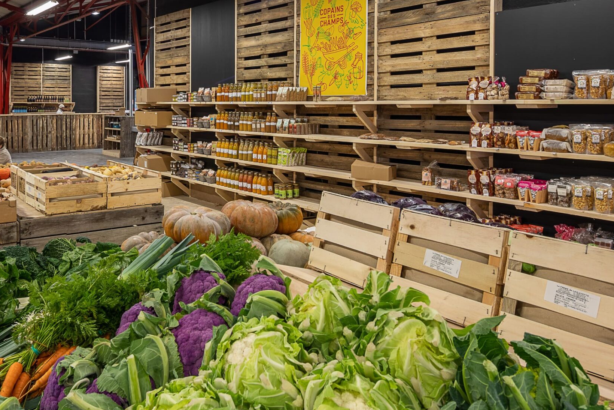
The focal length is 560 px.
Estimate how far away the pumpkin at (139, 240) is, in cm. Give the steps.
Opposite edges: (123, 251), (155, 231)
Physical span ≈ 24.0 cm
Apparent span = √((155 − 123)² + (251 − 231)²) = 38 px
Depth = focal length × physical span / apparent span = 560 × 24.0 / 38 = 353.7 cm
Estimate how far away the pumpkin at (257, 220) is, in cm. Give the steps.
Opposite edges: (230, 219), (278, 219)
Physical span ≈ 32.6 cm
Apparent span = 278 − 230 = 48 px
Depth = focal length × physical span / apparent span = 560 × 32.6 / 48 = 380.3 cm
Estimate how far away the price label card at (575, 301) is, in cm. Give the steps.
Opposite edges: (545, 290), (598, 307)
Physical span ≈ 19.4 cm
Apparent span = √((598 − 545)² + (307 − 290)²) = 56 px
Depth = focal length × physical span / apparent span = 560 × 19.4 / 56 = 194.0 cm
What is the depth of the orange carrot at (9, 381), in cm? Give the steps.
Opposite edges: (19, 362), (3, 396)
Physical span ≈ 12.0 cm
Apparent span = √((19 − 3)² + (396 − 362)²) = 38 px
Depth = focal length × physical span / apparent span = 560 × 12.0 / 38 = 176.8 cm
